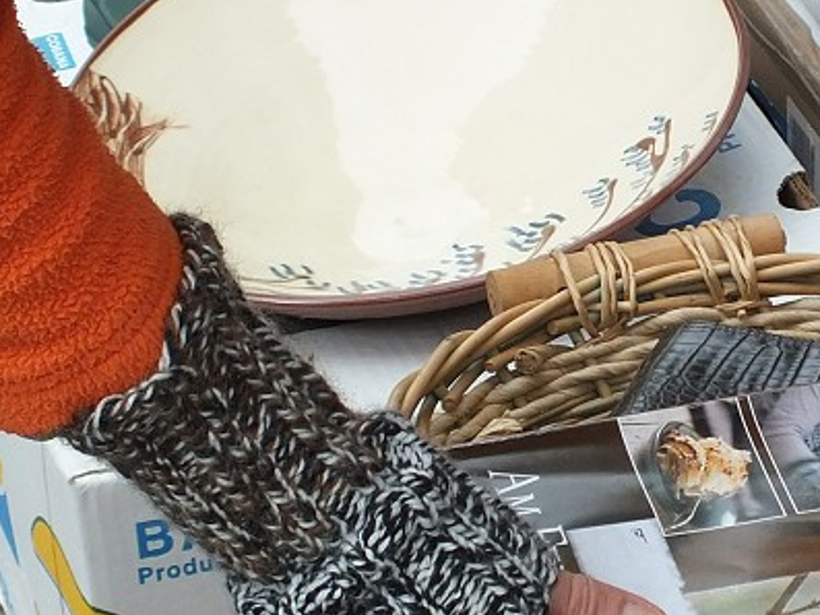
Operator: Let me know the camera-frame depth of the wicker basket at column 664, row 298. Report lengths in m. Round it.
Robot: 1.17 m
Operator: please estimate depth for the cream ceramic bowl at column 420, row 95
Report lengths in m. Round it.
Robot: 1.44 m
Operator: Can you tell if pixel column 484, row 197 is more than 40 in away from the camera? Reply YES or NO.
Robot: YES
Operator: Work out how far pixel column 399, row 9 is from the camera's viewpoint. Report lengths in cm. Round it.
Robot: 147 cm
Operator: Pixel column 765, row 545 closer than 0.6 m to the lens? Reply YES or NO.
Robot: NO
